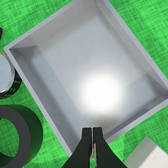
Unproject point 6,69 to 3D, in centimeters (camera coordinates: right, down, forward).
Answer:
(-12.9, -2.5, 27.6)

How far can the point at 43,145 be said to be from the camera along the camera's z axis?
0.953 ft

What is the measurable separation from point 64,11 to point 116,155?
0.26 m

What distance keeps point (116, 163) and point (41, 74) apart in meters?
0.23

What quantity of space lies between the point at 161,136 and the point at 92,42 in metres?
0.20

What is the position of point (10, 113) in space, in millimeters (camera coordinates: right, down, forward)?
(-113, 46, 254)

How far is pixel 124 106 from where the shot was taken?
0.28 meters

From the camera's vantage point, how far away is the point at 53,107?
11.43 inches

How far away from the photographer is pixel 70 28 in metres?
0.30

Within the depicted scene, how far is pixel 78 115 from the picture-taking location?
28.4 cm

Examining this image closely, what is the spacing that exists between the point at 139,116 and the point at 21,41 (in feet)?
0.74

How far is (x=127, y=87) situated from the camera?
277 millimetres

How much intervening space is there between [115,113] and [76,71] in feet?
0.34

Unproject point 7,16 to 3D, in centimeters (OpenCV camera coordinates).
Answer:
(-15.1, -13.4, 32.6)

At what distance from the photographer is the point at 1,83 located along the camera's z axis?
0.903ft

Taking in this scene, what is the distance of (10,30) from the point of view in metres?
0.32

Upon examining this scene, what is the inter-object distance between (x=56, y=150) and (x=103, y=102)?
12.0cm

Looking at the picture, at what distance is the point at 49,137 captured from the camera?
29.0 centimetres
